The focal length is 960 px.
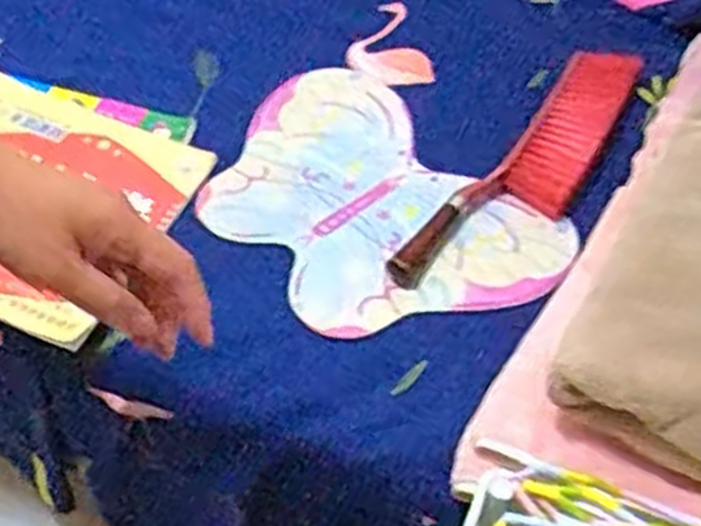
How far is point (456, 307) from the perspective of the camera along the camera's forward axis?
0.90 m

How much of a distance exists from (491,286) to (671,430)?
25.2 centimetres

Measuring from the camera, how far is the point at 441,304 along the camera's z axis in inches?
35.43

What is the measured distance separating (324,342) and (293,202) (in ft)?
0.55

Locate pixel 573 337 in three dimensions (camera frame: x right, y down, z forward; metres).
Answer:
(0.167, 0.055, 0.727)

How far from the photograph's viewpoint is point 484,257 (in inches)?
36.15

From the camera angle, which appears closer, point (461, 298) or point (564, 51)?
point (461, 298)

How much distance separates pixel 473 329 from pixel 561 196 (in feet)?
0.58

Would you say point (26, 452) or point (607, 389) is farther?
point (26, 452)

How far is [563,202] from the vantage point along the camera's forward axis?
0.96 m

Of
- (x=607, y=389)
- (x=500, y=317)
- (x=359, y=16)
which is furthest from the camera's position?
(x=359, y=16)

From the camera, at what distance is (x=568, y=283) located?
895 mm

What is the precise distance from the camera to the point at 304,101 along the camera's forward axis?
1090 mm

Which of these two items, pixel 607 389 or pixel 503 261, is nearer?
pixel 607 389

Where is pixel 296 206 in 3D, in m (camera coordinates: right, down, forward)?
(-0.055, -0.058, 0.979)

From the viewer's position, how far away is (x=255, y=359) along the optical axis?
0.90 meters

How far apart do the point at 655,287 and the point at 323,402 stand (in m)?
0.31

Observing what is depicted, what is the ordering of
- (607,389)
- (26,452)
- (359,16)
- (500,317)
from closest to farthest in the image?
(607,389), (500,317), (26,452), (359,16)

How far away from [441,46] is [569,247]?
432 mm

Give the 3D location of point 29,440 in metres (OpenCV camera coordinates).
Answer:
(-0.363, 0.200, 1.082)

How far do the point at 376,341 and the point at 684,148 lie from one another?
1.090ft

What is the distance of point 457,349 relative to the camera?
872 millimetres

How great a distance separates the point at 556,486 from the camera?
65.8 centimetres
